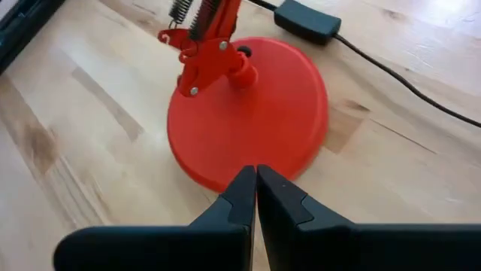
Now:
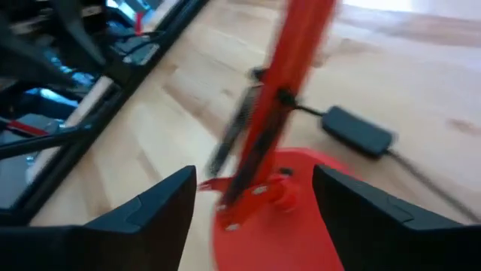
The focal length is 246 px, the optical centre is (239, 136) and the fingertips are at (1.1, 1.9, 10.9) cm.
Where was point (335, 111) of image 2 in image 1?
[287, 2]
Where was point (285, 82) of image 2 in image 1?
out of view
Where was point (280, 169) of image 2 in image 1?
[239, 49]
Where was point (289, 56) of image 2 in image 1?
out of view
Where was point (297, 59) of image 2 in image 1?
out of view
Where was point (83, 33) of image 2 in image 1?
out of view
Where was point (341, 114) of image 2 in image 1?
[293, 3]
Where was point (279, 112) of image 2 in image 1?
out of view
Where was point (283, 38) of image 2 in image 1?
out of view
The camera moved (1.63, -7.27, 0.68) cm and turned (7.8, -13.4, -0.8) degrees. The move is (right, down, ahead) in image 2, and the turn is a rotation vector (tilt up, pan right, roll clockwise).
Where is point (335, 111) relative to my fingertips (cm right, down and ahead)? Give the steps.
In image 1: (287, 2)
Lens distortion: small
Corrected for the turn = (287, 2) rotated by (-7.8, 13.4, 0.8) degrees = (347, 36)
Shift in y = 36 - 111 = -75 px
Pixels from centre = 36 - 136 = -100 px
Depth = (focal length * move down - pixels from centre * move ahead) / shift = (246 * (-7.27) - (-100) * 0.68) / (-75) = (-1788.42 - (-68)) / (-75) = -1720.42 / (-75) = 22.9 cm
Right of the camera = (x - centre x) * depth / focal length = (335 - 239) * 22.9 / 246 = 8.9 cm
Down from the camera = (y - centre y) * depth / focal length = (111 - 136) * 22.9 / 246 = -2.3 cm
Offset = (right, down, depth) - fingertips = (8.9, -2.3, 22.9) - (1.1, 1.9, 10.9) = (7.8, -4.2, 12.0) cm
Would closing now pinch that exact spot? no
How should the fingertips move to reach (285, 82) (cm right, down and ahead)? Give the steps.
In image 1: out of view, so can't triangulate
Estimated depth ≈ 11.3 cm
Right of the camera = (x - centre x) * depth / focal length = (285 - 239) * 11.3 / 246 = 2.1 cm
Down from the camera = (y - centre y) * depth / focal length = (82 - 136) * 11.3 / 246 = -2.5 cm
Offset = (right, down, depth) - fingertips = (2.1, -2.5, 11.3) - (1.1, 1.9, 10.9) = (1.0, -4.4, 0.4) cm
Would closing now pinch that exact spot? no
